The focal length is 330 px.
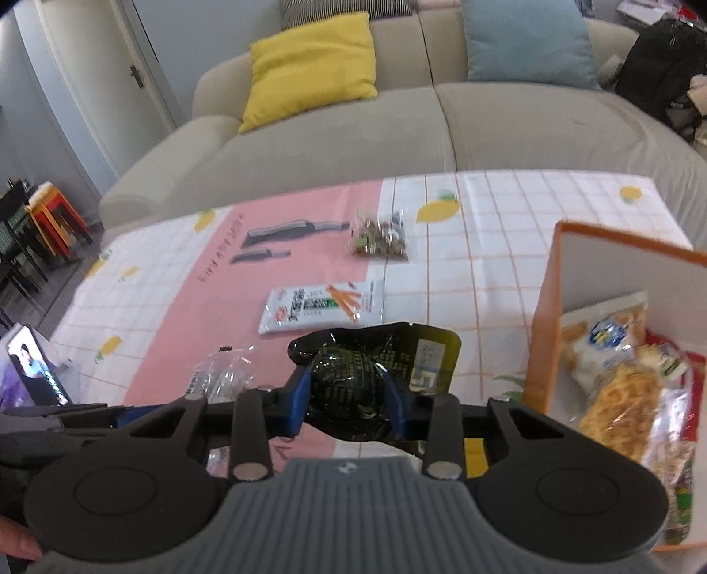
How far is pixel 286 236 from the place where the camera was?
483mm

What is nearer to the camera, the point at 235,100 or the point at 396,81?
the point at 396,81

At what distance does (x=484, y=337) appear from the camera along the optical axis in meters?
0.29

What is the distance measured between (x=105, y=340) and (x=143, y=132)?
2.64 m

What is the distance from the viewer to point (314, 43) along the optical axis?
32.84 inches

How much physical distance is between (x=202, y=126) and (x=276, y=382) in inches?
44.69

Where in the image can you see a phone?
[37, 368]

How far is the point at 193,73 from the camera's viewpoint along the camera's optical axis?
3.994 ft

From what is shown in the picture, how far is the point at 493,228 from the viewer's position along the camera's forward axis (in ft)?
1.27

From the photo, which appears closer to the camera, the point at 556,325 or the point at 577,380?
the point at 556,325

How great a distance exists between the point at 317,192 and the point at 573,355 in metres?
0.47

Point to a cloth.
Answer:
(176, 309)

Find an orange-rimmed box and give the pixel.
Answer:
(548,318)

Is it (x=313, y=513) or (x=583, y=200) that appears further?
(x=583, y=200)

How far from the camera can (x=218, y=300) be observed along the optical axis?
426 millimetres

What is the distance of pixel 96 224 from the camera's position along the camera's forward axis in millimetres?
2013

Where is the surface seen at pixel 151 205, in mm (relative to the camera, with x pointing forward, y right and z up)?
(779, -545, 254)

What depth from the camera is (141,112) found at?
6.934 feet

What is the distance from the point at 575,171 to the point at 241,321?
1.865ft

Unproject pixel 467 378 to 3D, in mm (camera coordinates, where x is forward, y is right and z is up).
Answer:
(271, 104, -71)
